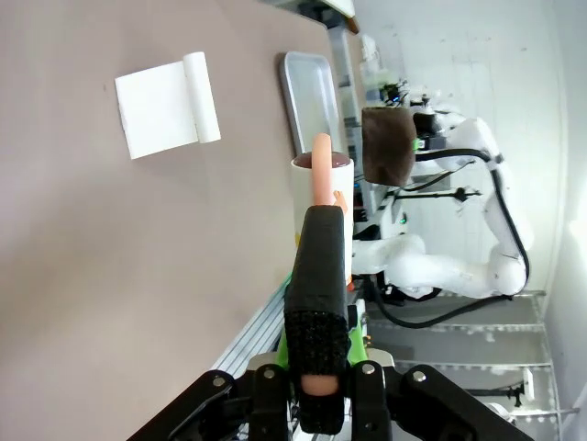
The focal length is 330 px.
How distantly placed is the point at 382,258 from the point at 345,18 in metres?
3.10

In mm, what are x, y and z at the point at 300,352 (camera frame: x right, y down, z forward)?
(2, 39, 97)

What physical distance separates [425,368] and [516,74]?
3.81 meters

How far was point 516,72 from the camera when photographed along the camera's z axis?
2.68 m

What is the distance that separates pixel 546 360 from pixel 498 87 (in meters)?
2.93

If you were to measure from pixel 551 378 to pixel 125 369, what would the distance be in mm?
3815

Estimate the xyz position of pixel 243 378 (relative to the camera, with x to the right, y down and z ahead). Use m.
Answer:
(-0.016, 0.049, 0.099)

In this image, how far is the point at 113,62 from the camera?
1.065 feet

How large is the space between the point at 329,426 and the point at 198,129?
34.7 cm

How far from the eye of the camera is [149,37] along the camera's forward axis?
0.37m

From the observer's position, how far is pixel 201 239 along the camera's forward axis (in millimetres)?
480

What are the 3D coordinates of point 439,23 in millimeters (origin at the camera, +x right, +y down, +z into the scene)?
(1541, -2131, 2839)

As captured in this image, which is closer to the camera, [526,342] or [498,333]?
[526,342]

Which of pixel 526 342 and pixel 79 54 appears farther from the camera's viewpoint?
pixel 526 342

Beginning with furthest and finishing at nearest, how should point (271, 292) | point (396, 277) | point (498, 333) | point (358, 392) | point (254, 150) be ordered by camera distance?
point (498, 333), point (396, 277), point (271, 292), point (254, 150), point (358, 392)

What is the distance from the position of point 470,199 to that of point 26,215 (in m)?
3.76

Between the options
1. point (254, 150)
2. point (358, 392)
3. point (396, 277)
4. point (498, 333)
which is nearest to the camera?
point (358, 392)

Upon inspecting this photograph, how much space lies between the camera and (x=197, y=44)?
45.6cm

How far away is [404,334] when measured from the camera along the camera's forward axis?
11.808ft

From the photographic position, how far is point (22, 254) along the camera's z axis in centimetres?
24.0

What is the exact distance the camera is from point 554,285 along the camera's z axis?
302.3cm

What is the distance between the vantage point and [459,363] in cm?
299.3
